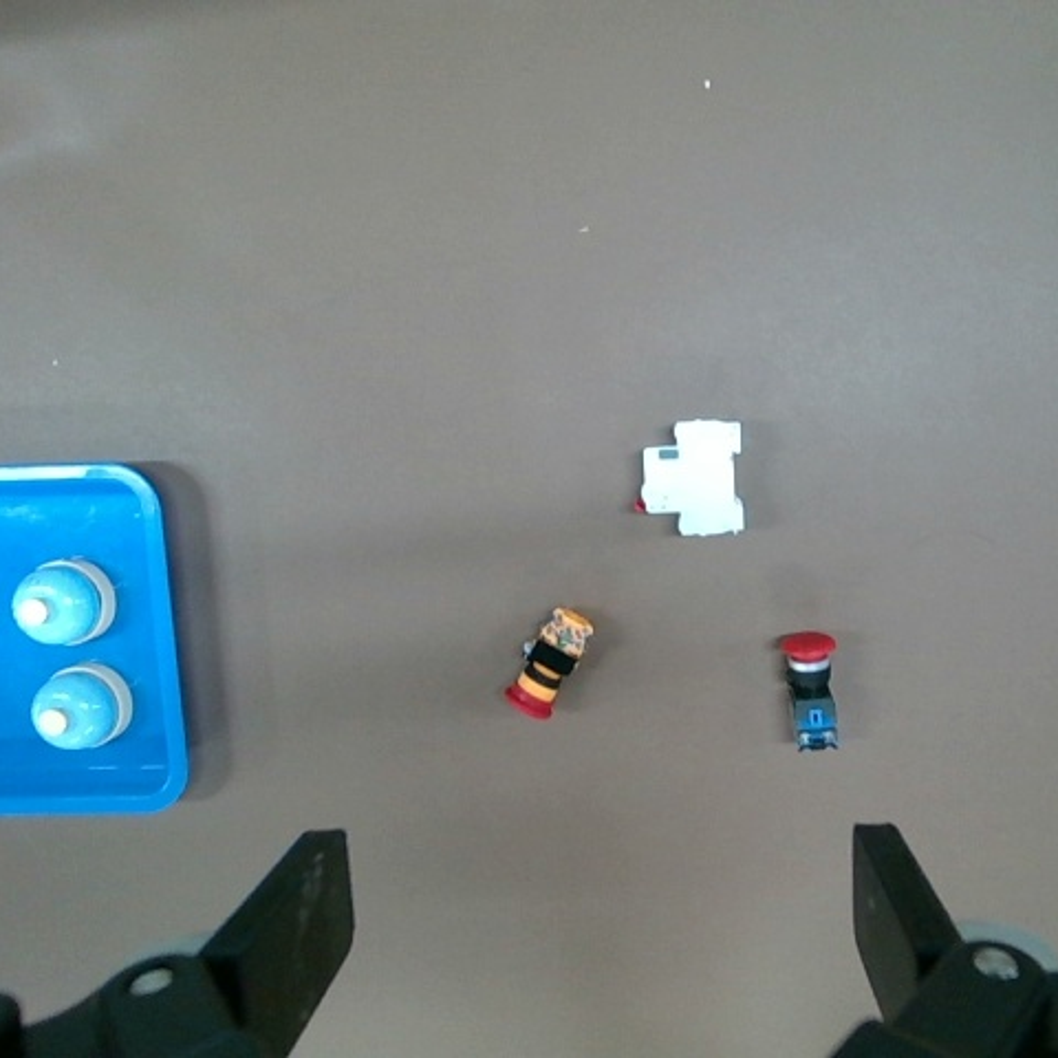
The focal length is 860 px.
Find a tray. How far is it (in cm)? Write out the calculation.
Location: (18, 519)
Opposite edges: (67, 466), (67, 812)
Span in pixels = 812 - 466 = 346 px
Physical span: about 26.5 cm
Depth = focal length * physical span / span in pixels = 860 * 26.5 / 346 = 65.9 cm
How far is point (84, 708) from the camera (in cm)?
62.5
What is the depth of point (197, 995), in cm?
10.1
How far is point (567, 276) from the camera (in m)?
0.599
